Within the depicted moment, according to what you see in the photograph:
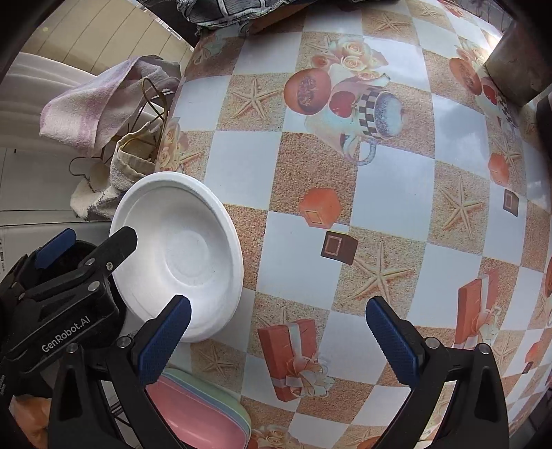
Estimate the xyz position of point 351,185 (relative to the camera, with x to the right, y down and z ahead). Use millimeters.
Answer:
(53, -36, 144)

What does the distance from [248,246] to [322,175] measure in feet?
0.26

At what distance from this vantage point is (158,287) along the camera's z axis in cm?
17.3

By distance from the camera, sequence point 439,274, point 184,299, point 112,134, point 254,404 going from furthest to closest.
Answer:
point 112,134, point 254,404, point 439,274, point 184,299

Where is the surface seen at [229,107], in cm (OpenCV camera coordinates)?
(-4.4, -11.7, 16.6)

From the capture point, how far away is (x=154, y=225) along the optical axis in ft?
0.56

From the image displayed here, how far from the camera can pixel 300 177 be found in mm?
154

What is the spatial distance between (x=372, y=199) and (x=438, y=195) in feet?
0.18

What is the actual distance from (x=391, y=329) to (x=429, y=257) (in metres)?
0.09

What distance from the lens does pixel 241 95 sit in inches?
6.42

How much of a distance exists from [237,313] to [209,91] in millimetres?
214

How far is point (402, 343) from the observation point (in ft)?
0.22

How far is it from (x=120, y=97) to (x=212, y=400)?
1.571ft

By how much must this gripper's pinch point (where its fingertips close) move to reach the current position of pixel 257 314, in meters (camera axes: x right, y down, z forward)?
(-0.018, 0.030, 0.040)

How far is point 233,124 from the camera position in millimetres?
166

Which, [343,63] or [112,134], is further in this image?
[112,134]

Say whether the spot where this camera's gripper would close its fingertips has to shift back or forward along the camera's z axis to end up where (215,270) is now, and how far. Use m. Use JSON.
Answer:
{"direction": "forward", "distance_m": 0.047}

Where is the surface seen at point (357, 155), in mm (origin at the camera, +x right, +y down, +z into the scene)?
(59, -59, 141)

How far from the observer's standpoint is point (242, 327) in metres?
0.17

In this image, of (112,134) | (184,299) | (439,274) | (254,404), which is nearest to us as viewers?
(184,299)

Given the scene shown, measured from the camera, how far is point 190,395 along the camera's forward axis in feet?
0.51

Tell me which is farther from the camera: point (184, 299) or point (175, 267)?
point (175, 267)

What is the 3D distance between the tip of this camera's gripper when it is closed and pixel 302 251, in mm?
41

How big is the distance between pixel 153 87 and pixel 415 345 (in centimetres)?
45.0

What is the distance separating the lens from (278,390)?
16.9 centimetres

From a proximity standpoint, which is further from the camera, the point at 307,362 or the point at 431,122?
the point at 307,362

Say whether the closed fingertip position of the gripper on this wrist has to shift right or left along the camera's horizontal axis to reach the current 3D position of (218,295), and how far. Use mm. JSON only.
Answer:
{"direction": "left", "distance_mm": 50}
